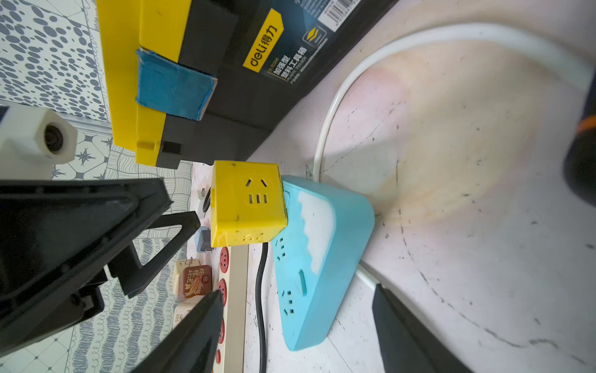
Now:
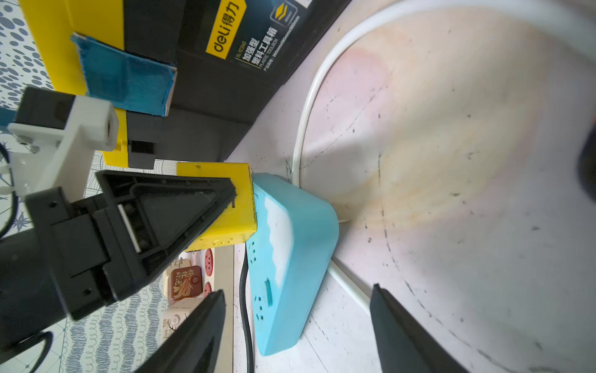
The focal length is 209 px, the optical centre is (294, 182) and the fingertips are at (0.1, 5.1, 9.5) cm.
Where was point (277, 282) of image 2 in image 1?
[313, 271]
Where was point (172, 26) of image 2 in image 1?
[221, 44]
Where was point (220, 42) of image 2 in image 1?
[256, 58]
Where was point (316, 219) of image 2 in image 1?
[355, 209]
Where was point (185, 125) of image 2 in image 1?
[213, 129]
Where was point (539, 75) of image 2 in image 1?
[536, 97]
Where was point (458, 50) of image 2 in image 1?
[469, 74]
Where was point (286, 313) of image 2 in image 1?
[320, 304]
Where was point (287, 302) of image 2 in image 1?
[322, 293]
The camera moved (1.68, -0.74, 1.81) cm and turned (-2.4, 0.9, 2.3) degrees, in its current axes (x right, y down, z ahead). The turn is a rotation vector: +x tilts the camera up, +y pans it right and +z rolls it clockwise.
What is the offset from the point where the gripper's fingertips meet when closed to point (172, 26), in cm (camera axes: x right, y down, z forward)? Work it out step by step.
Same point in image 1: (221, 44)
Lens distortion: small
Without the rotation = (221, 44) rotated by (2.4, -0.9, -2.3) degrees = (209, 33)
Disparity in x = 209 − 172 = 37 px
Pixels from centre = 209 − 294 = -85 px
Depth = (focal length × move right − pixels from centre × move ahead) ÷ disparity = (209 × 1.68 − (-85) × 1.81) ÷ 37 = (351.12 − (-153.85)) ÷ 37 = 504.97 ÷ 37 = 13.6 cm
Right of the camera ≈ -8.0 cm
Down from the camera ≈ -9.5 cm
Offset = (right, down, depth) − fingertips = (-8.0, -9.5, 13.6) − (0.1, 5.1, 9.5) = (-8.1, -14.6, 4.1) cm
Between the fingers? no
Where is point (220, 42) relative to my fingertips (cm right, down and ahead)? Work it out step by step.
Same point in image 1: (256, 58)
Lens distortion: small
Without the rotation = (256, 58) rotated by (2.4, -0.9, -2.3) degrees = (246, 47)
Disparity in x = 246 − 220 = 26 px
Pixels from centre = 246 − 294 = -48 px
Depth = (focal length × move right − pixels from centre × move ahead) ÷ disparity = (209 × 1.68 − (-48) × 1.81) ÷ 26 = (351.12 − (-86.88)) ÷ 26 = 438 ÷ 26 = 16.8 cm
Right of the camera ≈ -6.0 cm
Down from the camera ≈ -10.5 cm
Offset = (right, down, depth) − fingertips = (-6.0, -10.5, 16.8) − (0.1, 5.1, 9.5) = (-6.1, -15.6, 7.3) cm
Between the fingers? no
